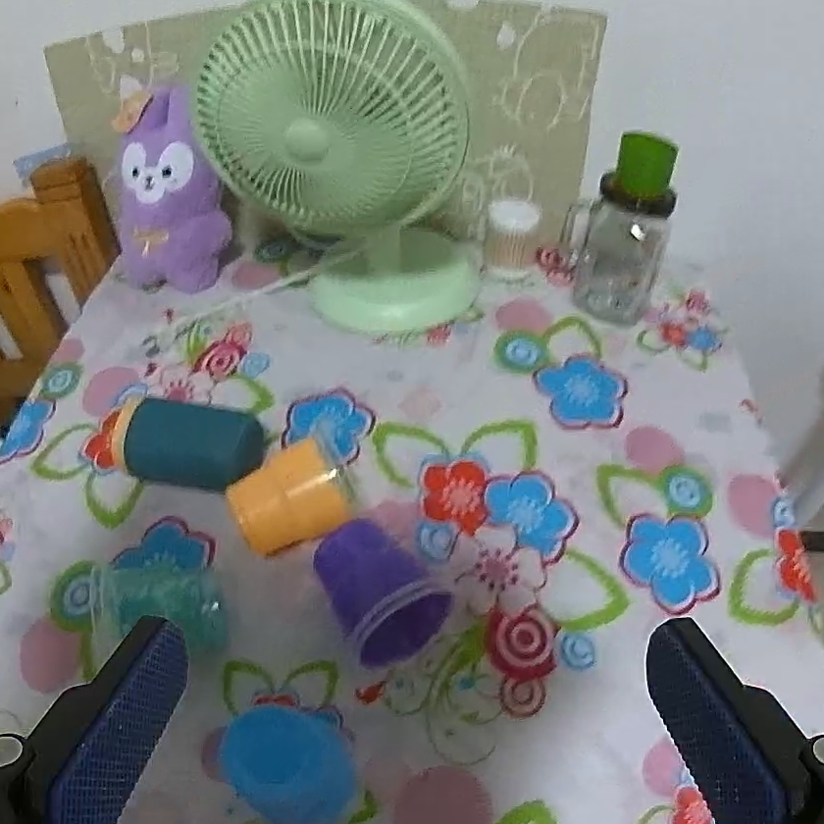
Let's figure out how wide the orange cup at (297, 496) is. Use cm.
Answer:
~7.8 cm.
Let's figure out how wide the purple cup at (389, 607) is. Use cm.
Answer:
~6.0 cm.
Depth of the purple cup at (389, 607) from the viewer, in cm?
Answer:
~31.9 cm.
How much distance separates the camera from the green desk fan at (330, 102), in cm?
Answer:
~35.1 cm.
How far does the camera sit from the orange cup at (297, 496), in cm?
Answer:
~38.6 cm.
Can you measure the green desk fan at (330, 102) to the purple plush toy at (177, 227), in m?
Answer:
~0.285 m.
